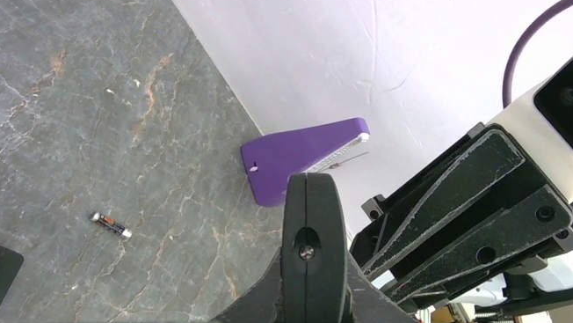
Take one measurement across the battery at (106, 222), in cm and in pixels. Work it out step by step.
True size ≈ 4.1 cm
Opposite edges: (92, 215), (130, 235)
Apparent size = √((130 - 92)² + (235 - 215)²) = 43 px
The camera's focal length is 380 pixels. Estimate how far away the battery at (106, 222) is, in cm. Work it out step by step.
Distance from the camera = focal length · true size / apparent size = 380 · 4.1 / 43 = 36.2 cm
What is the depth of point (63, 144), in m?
0.38
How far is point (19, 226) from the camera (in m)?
0.32
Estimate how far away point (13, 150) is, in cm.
33.6
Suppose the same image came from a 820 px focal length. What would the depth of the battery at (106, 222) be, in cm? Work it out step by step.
Distance from the camera = focal length · true size / apparent size = 820 · 4.1 / 43 = 78.2 cm
